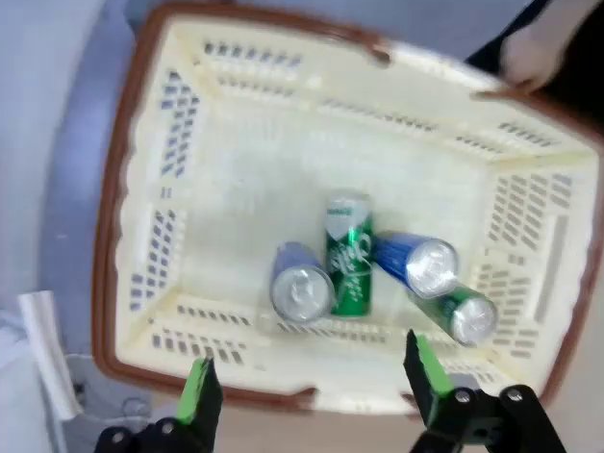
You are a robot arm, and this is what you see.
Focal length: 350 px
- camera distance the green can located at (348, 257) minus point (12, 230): -0.882 m
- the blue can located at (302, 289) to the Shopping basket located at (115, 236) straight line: 0.144 m
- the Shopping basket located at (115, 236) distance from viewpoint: 0.196 m
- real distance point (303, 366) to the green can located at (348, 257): 0.129 m
